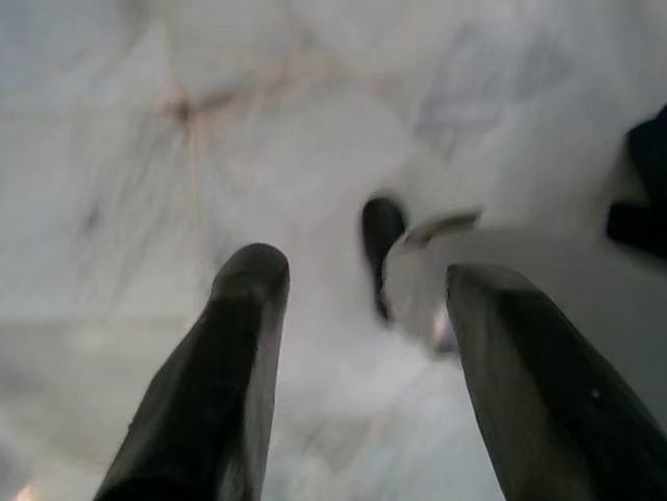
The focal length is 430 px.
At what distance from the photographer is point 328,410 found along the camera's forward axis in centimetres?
65.5

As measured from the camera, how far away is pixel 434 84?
2.069ft

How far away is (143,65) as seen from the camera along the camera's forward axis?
24.61 inches

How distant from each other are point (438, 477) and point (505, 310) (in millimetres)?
691

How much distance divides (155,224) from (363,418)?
1.421ft

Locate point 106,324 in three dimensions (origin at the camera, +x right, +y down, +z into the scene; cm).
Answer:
(-35.3, 11.1, 64.6)

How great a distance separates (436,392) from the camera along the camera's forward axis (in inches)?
25.66

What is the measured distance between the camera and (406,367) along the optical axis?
0.650 m

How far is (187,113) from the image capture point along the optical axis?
62.8 cm

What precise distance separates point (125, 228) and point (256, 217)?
7.89 inches

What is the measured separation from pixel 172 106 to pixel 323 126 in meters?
0.227

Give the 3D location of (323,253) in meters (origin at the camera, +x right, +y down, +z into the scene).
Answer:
(-0.021, 0.002, 0.640)

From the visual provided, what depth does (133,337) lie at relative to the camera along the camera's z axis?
2.121 ft

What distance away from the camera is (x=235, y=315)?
67 mm

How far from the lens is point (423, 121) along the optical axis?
24.93 inches

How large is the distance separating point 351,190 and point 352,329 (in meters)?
0.210

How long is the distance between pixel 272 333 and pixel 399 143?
0.595 meters

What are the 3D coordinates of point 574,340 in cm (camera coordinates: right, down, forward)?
(3.8, 1.4, 6.8)
